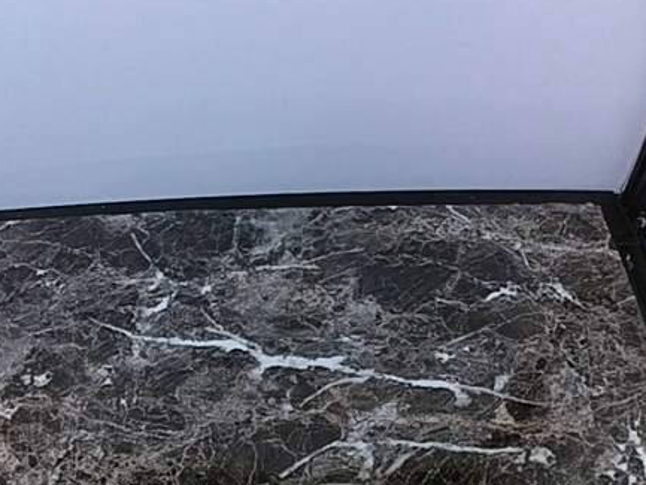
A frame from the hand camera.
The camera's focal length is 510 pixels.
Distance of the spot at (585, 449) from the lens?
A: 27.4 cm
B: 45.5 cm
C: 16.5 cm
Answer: A
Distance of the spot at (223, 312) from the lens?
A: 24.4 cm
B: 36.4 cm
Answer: B
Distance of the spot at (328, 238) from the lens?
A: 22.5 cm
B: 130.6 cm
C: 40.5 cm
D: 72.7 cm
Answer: C
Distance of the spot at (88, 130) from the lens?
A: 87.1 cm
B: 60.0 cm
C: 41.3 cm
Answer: C
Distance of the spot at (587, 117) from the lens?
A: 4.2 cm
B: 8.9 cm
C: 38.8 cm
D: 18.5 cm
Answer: C
